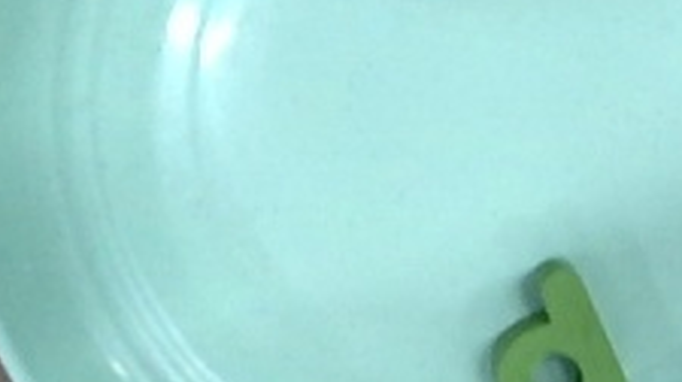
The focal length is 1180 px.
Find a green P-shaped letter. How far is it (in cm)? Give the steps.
Location: (556, 365)
Endpoints: (498, 377), (605, 327)
Apparent size = sqrt((605 - 498)^2 + (377 - 327)^2) = 118 px
True size ≈ 2.3 cm
Distance from the camera = focal length * true size / apparent size = 1180 * 2.3 / 118 = 23.0 cm
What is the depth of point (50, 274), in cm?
21.2
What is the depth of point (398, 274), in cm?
23.1
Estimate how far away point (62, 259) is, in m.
0.214
